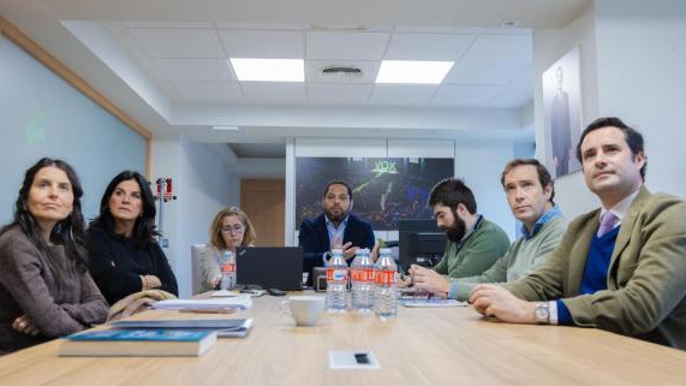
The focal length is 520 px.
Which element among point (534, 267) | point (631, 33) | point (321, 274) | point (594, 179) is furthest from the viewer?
point (631, 33)

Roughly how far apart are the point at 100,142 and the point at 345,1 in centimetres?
289

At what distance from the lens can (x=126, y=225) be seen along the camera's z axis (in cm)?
278

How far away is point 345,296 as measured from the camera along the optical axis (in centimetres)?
169

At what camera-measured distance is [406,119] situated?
235 inches

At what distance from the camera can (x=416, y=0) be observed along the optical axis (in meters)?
3.00

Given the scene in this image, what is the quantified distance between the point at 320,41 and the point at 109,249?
231 centimetres

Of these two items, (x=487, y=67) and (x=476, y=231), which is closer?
(x=476, y=231)

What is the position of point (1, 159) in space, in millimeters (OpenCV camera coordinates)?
(-2136, -210, 3260)

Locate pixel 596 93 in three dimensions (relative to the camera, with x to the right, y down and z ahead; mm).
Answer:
(1448, -569, 2982)

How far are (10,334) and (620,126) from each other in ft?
6.70

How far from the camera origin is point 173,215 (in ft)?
20.1

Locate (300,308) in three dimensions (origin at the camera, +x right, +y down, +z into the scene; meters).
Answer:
(-0.10, 0.28, 1.26)

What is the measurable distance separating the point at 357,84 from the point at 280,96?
0.89 meters

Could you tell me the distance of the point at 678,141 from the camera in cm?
293

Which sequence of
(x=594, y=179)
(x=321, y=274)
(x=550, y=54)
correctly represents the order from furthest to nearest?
(x=550, y=54) → (x=321, y=274) → (x=594, y=179)

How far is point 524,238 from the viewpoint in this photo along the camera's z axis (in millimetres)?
2292

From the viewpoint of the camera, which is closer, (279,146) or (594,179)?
(594,179)

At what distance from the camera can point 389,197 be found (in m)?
6.32

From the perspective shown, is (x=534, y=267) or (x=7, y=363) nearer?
(x=7, y=363)

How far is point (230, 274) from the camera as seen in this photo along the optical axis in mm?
2579

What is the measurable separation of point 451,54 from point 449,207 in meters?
2.02

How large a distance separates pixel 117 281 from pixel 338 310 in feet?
4.54
